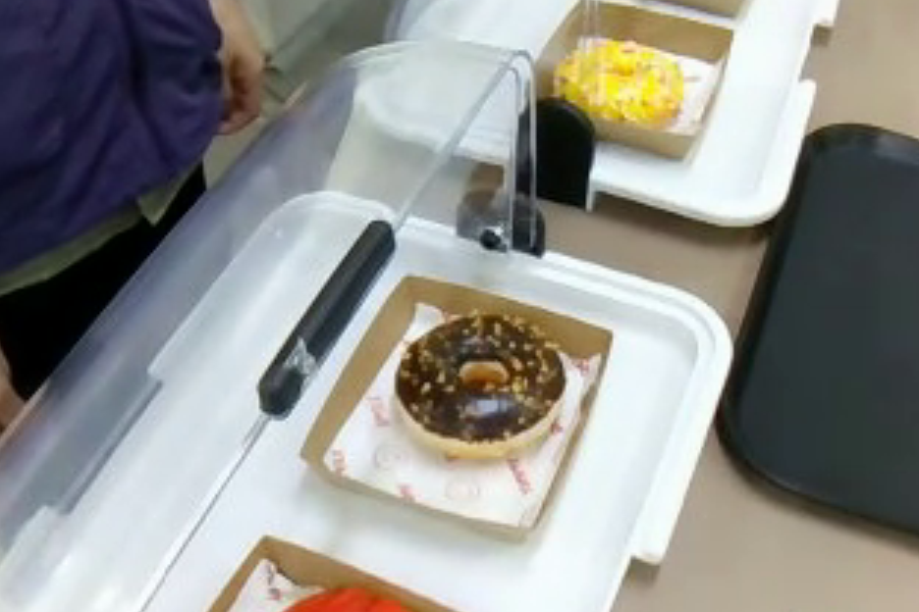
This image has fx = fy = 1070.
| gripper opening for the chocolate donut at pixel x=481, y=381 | 9.1 cm |
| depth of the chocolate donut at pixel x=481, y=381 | 58.3 cm |
